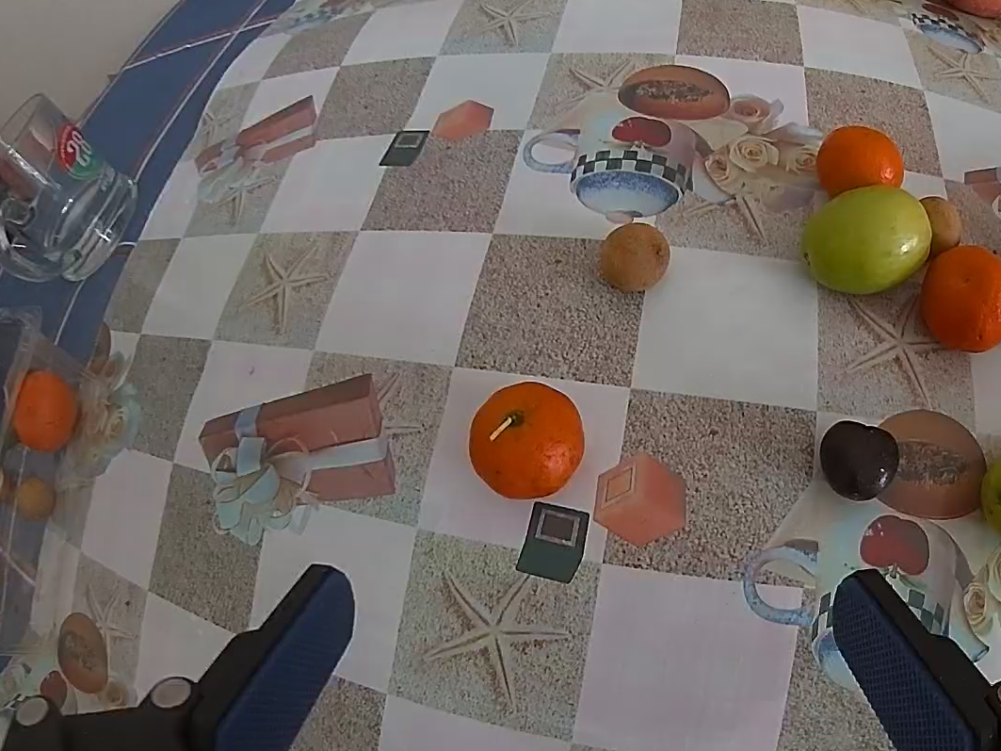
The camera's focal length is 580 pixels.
Sweeping a sheet leftward across the whole view, which ends up covered last: the small round brown fruit at x=633, y=256 or the green fruit at x=868, y=239?
[1] the small round brown fruit
[2] the green fruit
Answer:
1
If the robot clears objects from left to right in the image, which does it pick first, the green fruit at x=868, y=239 or the orange fruit at x=528, y=427?
[1] the green fruit
[2] the orange fruit
Answer:
2
With pixel rows counted downward from the top edge, which has the smaller row number, the orange fruit at x=528, y=427 or the green fruit at x=868, y=239?
[1] the green fruit
[2] the orange fruit
Answer:
1
